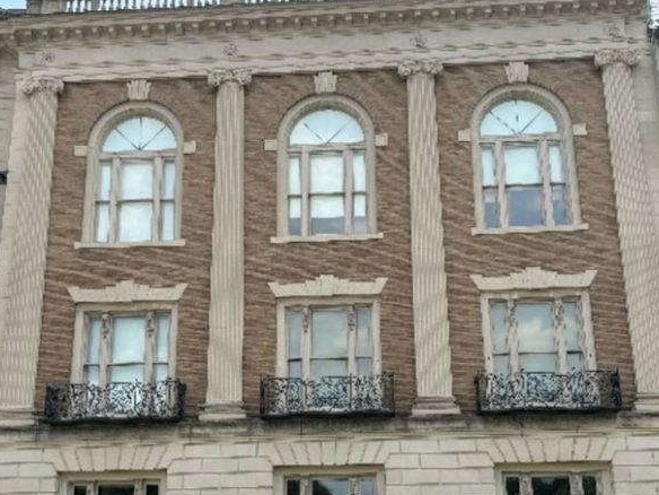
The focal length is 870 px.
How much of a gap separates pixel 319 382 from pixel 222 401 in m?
2.27

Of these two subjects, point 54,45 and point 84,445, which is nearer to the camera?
point 84,445

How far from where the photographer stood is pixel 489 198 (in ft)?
71.6

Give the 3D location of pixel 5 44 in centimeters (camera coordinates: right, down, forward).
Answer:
(-874, -542, 2398)

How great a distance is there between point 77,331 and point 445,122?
1048cm

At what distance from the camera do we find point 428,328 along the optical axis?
66.0 feet

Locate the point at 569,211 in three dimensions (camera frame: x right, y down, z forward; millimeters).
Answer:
(5869, -853, 21478)

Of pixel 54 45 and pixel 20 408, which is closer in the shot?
pixel 20 408

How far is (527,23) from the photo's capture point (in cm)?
2307

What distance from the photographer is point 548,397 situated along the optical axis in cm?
1933

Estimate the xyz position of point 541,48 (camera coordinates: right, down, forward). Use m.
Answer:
(5.42, -5.07, 22.84)

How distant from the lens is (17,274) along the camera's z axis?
21.4 m

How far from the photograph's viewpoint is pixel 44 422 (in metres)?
19.7

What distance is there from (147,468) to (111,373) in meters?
2.57

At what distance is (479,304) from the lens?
20432 millimetres

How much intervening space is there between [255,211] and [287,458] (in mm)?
6211

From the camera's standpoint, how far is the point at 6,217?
22.2m

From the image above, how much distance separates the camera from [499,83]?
22705mm

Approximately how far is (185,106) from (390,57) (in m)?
5.48

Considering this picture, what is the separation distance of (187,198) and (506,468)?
33.2 ft
